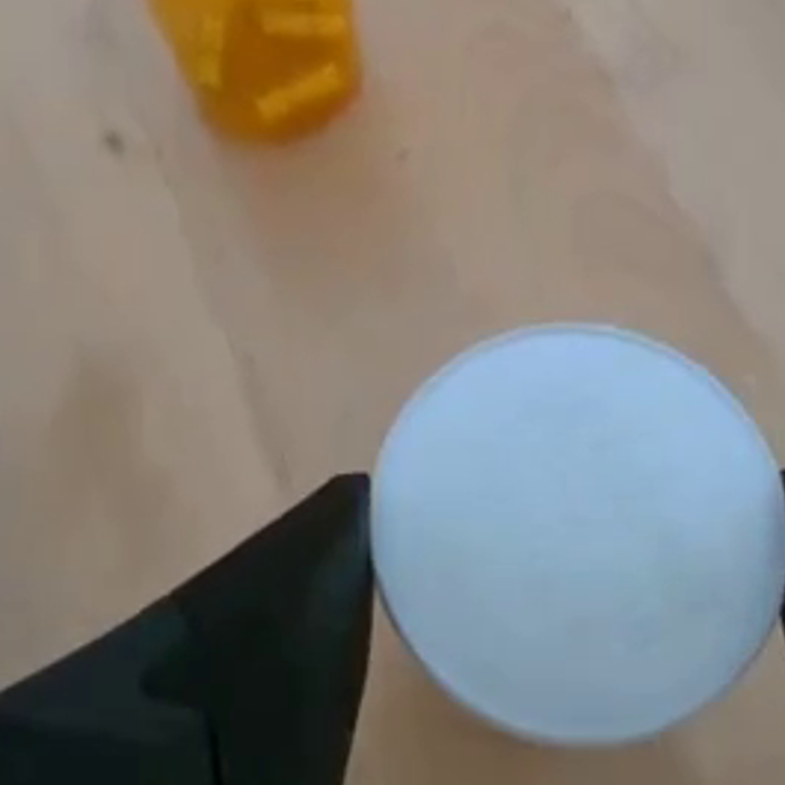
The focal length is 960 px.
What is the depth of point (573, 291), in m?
0.190
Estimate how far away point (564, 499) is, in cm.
10.0
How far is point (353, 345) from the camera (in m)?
0.186
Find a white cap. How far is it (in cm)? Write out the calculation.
Location: (579, 499)
Edges: (580, 327), (580, 742)
Apparent size = 742 - 327 = 415 px
True size: about 4.3 cm
Depth = focal length * true size / apparent size = 960 * 4.3 / 415 = 9.9 cm
